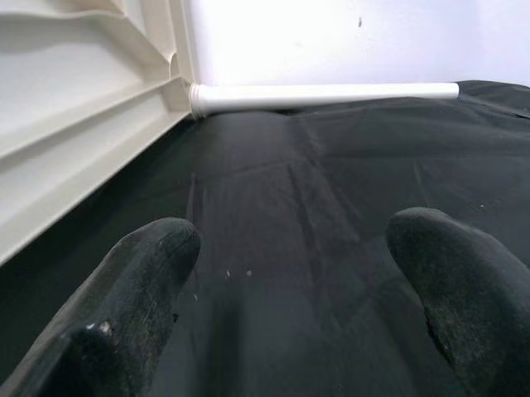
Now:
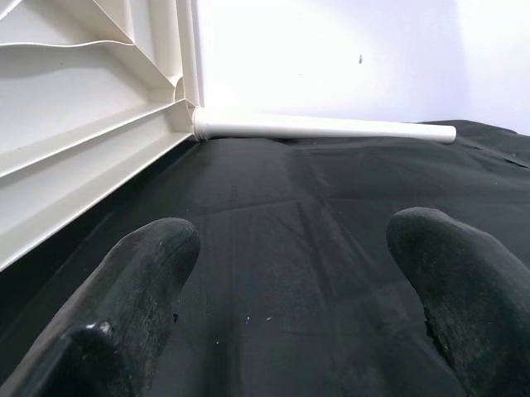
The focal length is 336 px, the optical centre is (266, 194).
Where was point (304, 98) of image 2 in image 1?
[302, 66]
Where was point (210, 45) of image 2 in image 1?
[203, 18]
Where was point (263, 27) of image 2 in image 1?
out of view
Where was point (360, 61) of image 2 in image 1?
[360, 25]
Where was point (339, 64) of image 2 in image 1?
[336, 28]
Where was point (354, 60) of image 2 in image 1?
[353, 25]
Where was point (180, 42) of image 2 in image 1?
[172, 16]
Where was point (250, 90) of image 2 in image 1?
[247, 62]
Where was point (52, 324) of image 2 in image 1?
on the gripper
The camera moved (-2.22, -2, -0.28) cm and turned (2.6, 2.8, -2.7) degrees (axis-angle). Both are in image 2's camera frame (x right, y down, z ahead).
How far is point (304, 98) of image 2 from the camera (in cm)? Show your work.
Match in image 1: (302, 66)
Lens distortion: small
With the camera's turn undone = (302, 66) rotated by (-2.6, -2.8, 2.7) degrees = (291, 85)
Parallax in x = 291 - 304 = -13 px
Pixels from centre = 291 - 266 = 25 px
Depth = (focal length * move right - pixels from centre * move ahead) / parallax = (336 * (-2.22) - 25 * (-0.28)) / (-13) = (-745.92 - (-7)) / (-13) = -738.92 / (-13) = 56.8 cm
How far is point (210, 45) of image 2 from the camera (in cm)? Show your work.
Match in image 1: (203, 18)
Lens distortion: small
With the camera's turn undone = (203, 18) rotated by (-2.6, -2.8, 2.7) degrees = (195, 32)
Parallax in x = 195 - 210 = -15 px
Pixels from centre = 195 - 266 = -71 px
Depth = (focal length * move right - pixels from centre * move ahead) / parallax = (336 * (-2.22) - (-71) * (-0.28)) / (-15) = (-745.92 - 19.88) / (-15) = -765.8 / (-15) = 51.1 cm
